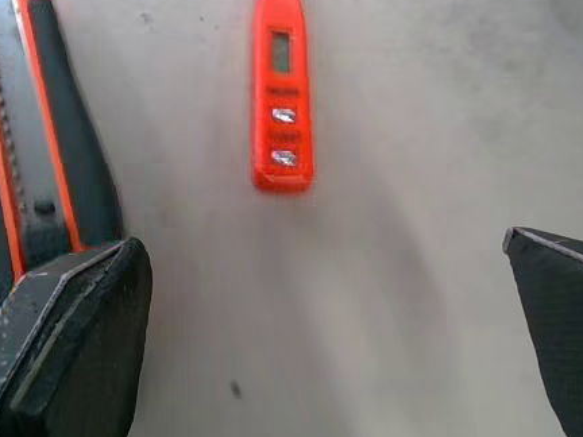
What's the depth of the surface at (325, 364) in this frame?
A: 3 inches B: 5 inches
B

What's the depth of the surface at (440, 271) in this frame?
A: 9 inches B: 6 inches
B

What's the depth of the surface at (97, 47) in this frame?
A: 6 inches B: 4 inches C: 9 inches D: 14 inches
A

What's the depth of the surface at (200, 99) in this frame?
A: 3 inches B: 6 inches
B

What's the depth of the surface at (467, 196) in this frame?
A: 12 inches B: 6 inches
B

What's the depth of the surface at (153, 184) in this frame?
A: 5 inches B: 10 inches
A

